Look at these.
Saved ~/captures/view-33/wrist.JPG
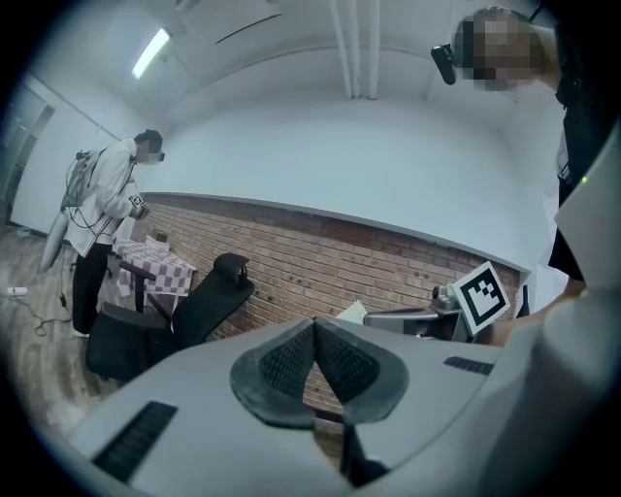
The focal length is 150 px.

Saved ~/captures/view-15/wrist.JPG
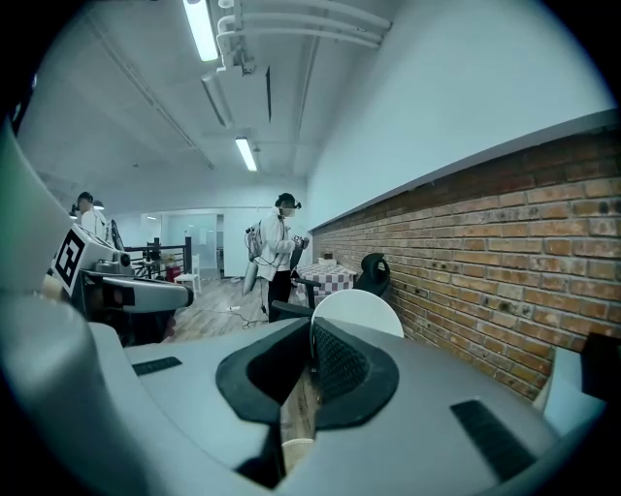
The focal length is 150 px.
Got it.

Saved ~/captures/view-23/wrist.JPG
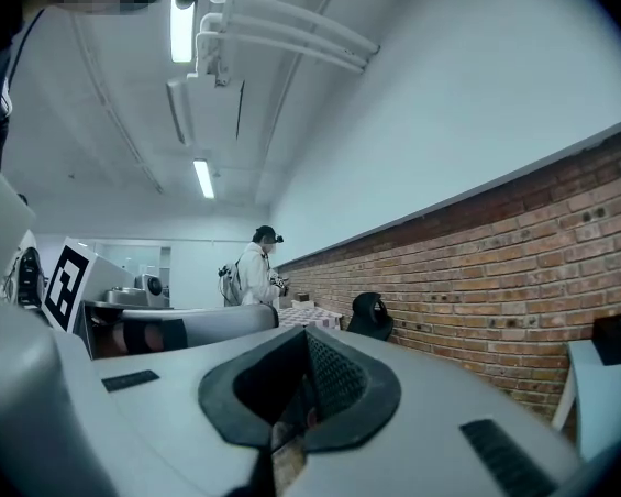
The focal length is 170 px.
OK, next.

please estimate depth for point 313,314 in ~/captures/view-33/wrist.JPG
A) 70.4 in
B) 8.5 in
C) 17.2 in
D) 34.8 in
D
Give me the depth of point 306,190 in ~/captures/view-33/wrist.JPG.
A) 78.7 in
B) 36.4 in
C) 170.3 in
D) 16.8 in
B
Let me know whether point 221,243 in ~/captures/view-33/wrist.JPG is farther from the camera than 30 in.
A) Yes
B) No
A
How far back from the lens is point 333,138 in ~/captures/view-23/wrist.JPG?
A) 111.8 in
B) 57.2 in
B
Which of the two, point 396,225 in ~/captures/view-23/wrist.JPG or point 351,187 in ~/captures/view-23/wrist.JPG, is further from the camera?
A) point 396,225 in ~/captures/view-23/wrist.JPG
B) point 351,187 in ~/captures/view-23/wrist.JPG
B
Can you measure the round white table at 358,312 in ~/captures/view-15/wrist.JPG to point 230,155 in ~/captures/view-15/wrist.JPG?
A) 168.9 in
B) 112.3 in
A
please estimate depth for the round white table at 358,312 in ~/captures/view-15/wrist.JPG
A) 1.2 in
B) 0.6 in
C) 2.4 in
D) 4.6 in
D
